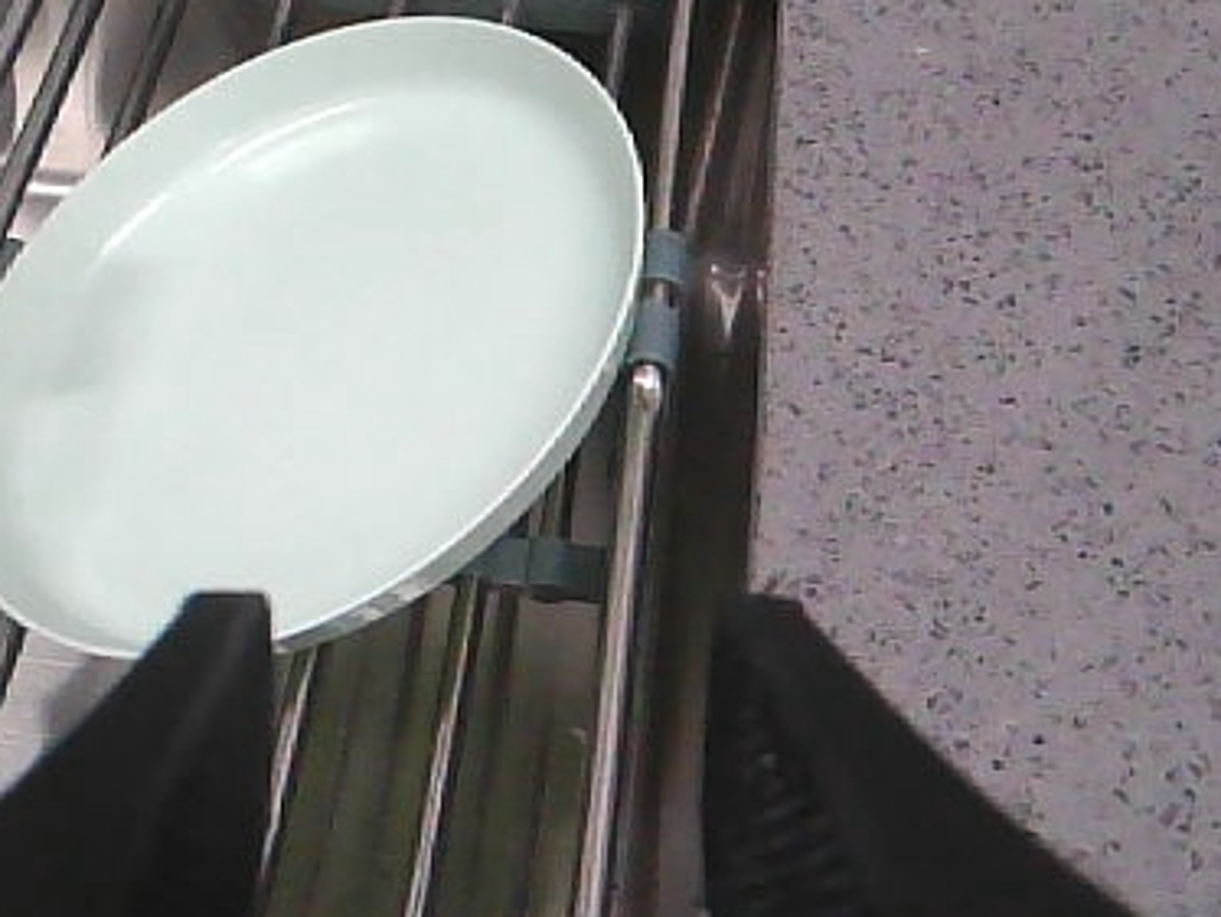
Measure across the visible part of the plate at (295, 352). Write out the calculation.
Real size ≈ 18.0 cm
Edge pixels: (2, 604), (602, 90)
Size in the image = sqrt((602 - 2)^2 + (604 - 90)^2) = 790 px
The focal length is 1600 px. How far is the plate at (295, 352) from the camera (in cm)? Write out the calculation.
Depth = focal length * real size / size in the image = 1600 * 18.0 / 790 = 36.5 cm
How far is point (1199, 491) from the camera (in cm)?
31.5
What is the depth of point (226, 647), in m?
0.103
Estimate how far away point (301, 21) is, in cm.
47.6
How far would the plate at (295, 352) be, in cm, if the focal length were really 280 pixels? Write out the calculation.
Depth = focal length * real size / size in the image = 280 * 18.0 / 790 = 6.4 cm
